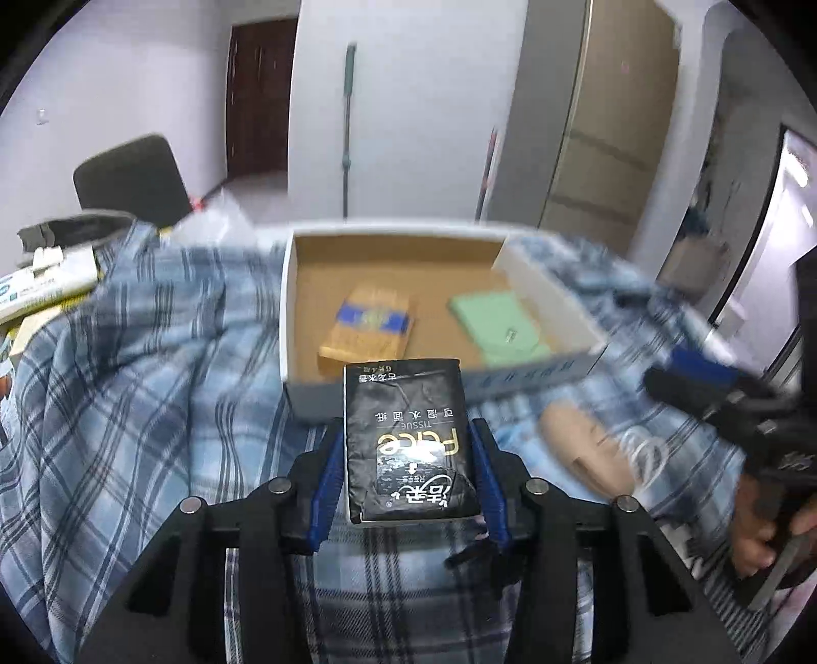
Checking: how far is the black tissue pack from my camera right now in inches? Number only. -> 4.0
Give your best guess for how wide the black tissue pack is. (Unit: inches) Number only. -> 1.7
